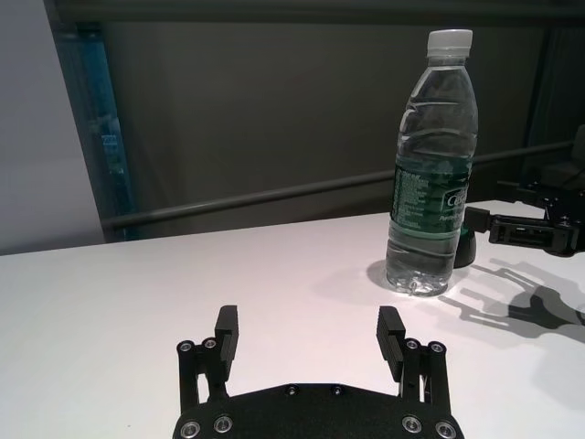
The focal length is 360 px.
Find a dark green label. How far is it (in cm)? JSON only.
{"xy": [430, 198], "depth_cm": 29.6}
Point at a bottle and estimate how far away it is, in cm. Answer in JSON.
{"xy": [437, 136], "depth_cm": 27.8}
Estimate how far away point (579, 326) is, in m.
0.287
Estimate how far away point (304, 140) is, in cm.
91.2
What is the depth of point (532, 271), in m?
0.365
